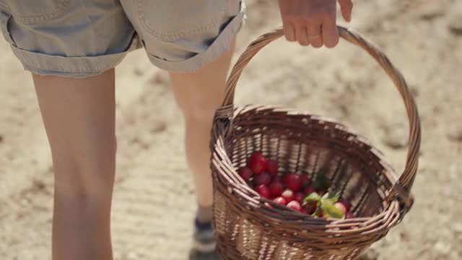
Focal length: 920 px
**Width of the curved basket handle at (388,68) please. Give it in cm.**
31.8 cm

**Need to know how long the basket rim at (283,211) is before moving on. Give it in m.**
0.321 m

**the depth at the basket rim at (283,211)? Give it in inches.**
56.2 in

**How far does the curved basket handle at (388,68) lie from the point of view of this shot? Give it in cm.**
148.2 cm

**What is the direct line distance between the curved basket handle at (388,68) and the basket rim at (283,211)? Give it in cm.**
28.9 cm

